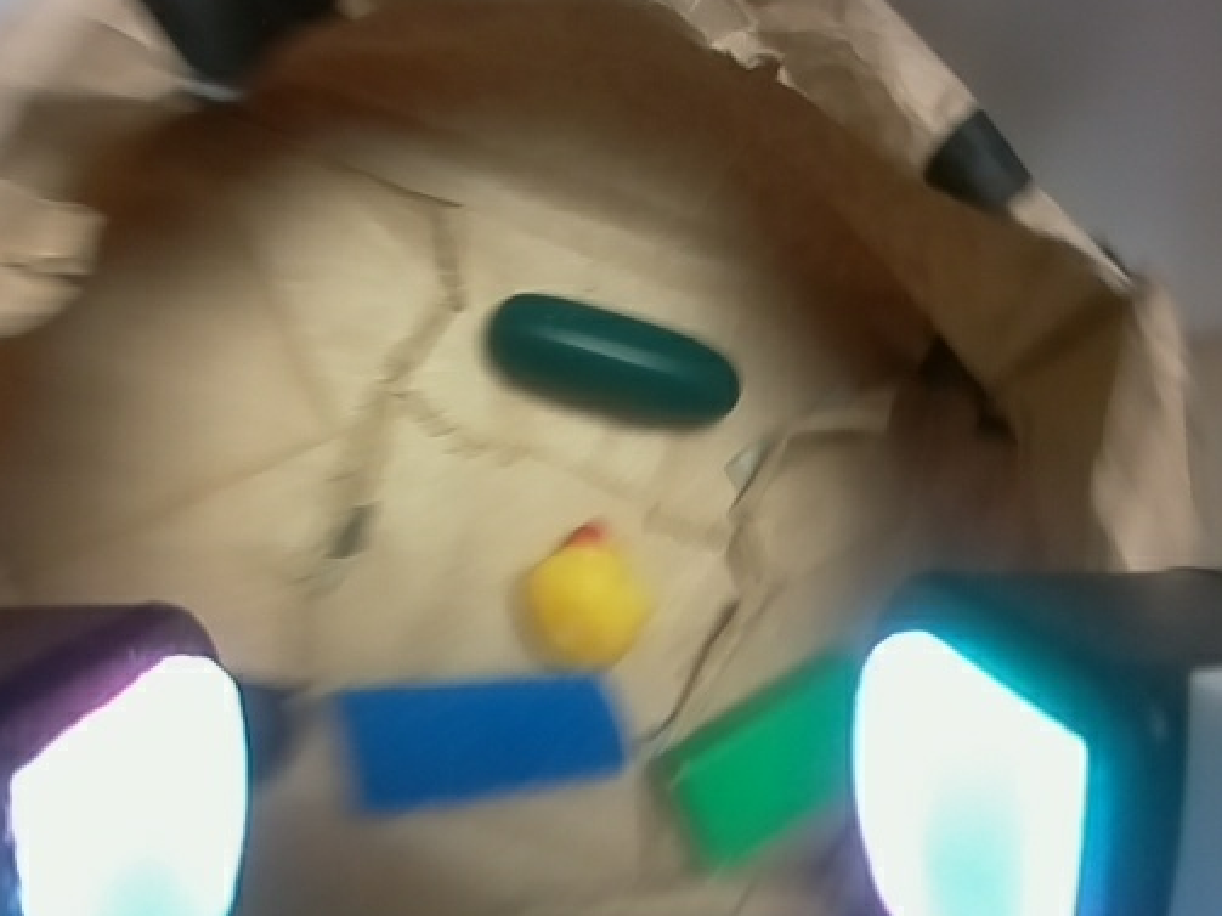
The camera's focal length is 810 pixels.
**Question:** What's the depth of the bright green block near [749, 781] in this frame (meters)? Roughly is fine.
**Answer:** About 0.20 meters.

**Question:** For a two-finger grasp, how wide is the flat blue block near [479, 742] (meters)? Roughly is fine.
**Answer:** Somewhere near 0.03 meters.

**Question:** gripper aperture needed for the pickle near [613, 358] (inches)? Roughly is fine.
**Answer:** It's about 1 inch across.

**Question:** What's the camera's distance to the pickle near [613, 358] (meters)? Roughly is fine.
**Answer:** Depth: 0.22 meters.

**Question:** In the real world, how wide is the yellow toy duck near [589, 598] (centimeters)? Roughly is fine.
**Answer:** About 3 centimeters.

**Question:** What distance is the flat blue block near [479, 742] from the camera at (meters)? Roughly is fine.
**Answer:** The camera is 0.20 meters from the flat blue block near [479, 742].

